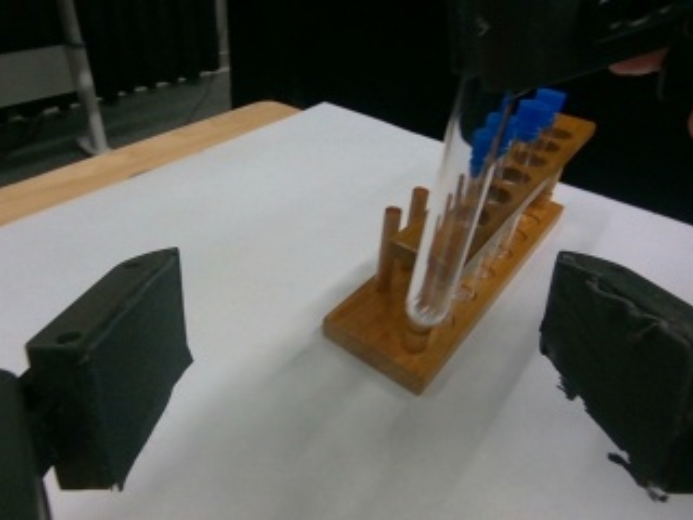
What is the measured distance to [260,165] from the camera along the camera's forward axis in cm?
44.4

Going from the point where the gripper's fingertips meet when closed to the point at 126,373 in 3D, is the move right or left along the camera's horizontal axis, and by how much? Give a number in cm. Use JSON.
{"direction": "left", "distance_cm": 3.9}

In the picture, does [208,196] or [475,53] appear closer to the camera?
[475,53]

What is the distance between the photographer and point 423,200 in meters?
0.283

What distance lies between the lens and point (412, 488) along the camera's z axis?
21.3 cm

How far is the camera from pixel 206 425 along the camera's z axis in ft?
0.740

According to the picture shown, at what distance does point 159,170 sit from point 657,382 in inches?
16.64

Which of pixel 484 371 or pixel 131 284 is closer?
pixel 131 284

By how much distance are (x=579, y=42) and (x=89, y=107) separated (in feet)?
5.982

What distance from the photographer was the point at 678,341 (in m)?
0.068

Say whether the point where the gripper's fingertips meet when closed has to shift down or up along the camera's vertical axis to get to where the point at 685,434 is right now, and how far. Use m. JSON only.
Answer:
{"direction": "down", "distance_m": 0.017}

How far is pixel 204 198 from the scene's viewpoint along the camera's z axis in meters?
0.390

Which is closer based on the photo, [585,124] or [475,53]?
[475,53]

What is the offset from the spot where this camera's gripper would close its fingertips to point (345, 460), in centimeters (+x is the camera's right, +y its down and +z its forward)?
(-0.4, 8.6, 10.6)

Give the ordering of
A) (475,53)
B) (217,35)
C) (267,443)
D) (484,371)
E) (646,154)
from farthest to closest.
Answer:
(217,35)
(646,154)
(484,371)
(267,443)
(475,53)

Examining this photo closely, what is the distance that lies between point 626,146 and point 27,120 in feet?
7.019

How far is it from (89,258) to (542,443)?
0.299 m

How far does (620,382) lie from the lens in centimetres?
7.9

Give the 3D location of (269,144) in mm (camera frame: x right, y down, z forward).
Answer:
(-80, -120, 482)

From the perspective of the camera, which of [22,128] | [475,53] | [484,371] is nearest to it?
[475,53]

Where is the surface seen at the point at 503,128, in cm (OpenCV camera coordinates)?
(3.6, -3.1, 11.2)

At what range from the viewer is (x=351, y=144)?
1.640ft

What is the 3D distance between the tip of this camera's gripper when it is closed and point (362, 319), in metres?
0.163

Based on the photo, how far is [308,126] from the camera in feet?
1.734

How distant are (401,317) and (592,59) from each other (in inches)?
7.59

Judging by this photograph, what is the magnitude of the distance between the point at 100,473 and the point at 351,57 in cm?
115.1

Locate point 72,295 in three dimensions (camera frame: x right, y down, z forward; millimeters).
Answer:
(-172, 22, 284)
